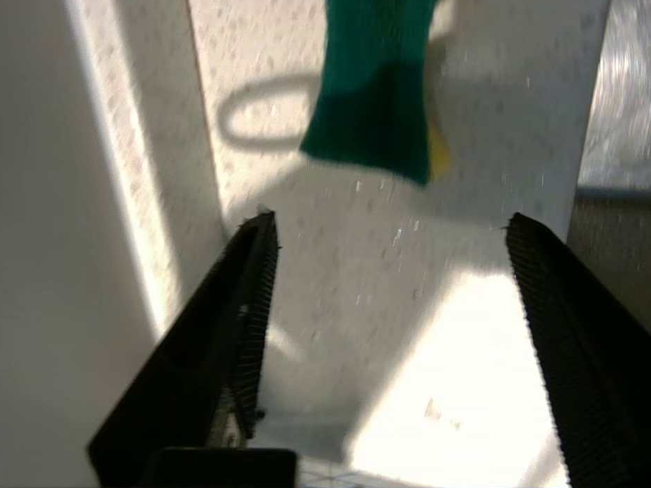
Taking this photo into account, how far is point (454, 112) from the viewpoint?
0.193 meters

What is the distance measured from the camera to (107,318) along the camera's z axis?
0.652ft

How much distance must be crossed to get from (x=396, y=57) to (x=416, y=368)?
162mm

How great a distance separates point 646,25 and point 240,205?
321 millimetres

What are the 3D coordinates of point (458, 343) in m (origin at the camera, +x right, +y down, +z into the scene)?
(0.071, 0.053, 0.239)

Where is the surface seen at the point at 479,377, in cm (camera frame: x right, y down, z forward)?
(8.3, 7.2, 24.0)

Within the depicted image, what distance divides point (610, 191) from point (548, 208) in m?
0.188

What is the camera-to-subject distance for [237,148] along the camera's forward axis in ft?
0.761

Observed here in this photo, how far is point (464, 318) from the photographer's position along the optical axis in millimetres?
232

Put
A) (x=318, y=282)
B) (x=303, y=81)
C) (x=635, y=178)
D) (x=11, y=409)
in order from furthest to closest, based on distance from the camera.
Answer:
(x=635, y=178) → (x=318, y=282) → (x=303, y=81) → (x=11, y=409)

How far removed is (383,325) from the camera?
0.249 m

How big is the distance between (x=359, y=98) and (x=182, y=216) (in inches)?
3.96

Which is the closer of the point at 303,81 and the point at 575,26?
the point at 575,26

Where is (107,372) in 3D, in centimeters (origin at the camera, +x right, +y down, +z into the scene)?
(-9.4, 5.6, 20.3)

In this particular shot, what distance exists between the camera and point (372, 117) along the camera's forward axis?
18.1 centimetres

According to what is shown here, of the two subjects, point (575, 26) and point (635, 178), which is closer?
point (575, 26)

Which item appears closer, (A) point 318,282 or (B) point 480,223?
(B) point 480,223

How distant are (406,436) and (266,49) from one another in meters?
0.221

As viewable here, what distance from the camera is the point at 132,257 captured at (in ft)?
0.692

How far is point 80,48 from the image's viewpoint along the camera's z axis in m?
0.175

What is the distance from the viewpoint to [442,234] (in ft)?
0.716

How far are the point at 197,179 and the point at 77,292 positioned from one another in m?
0.074

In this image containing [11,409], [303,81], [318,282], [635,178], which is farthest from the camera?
[635,178]
